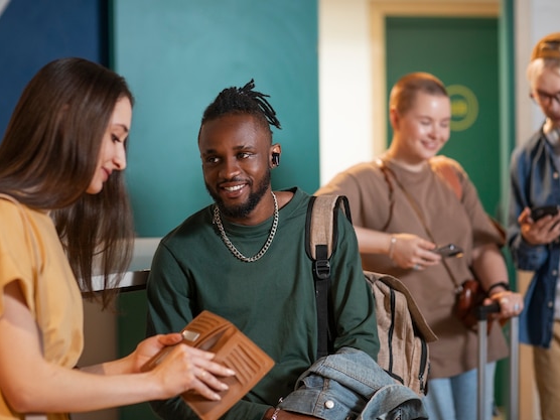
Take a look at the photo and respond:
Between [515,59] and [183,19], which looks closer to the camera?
[183,19]

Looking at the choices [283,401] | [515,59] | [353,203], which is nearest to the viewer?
[283,401]

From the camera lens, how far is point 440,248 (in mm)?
3092

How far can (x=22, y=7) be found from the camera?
3.32 meters

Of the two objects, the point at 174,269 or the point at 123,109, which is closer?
the point at 123,109

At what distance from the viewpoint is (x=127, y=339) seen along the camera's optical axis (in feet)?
8.03

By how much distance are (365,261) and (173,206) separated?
0.82m

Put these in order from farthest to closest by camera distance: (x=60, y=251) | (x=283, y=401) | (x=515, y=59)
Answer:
(x=515, y=59) → (x=283, y=401) → (x=60, y=251)

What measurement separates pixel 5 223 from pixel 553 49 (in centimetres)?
267

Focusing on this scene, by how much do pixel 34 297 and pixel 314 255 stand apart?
0.88 metres

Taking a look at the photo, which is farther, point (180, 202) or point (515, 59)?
point (515, 59)

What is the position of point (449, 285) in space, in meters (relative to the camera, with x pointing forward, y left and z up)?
(3.32, -0.70, -0.31)

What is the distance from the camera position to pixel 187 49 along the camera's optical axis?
3.38 meters

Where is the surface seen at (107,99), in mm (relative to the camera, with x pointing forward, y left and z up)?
(1626, 347, 222)

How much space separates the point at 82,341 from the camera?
1688 mm

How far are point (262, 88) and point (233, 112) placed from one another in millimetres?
1270

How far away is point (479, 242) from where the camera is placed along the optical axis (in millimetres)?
3451

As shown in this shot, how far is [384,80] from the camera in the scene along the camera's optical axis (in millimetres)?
5721

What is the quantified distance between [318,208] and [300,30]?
4.71 ft

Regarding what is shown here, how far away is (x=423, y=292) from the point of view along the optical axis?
328 centimetres

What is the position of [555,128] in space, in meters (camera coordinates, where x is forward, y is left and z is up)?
(3.53, -1.20, 0.36)

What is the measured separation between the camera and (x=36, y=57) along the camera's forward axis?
336 cm

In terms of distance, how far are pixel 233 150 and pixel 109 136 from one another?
0.53 meters
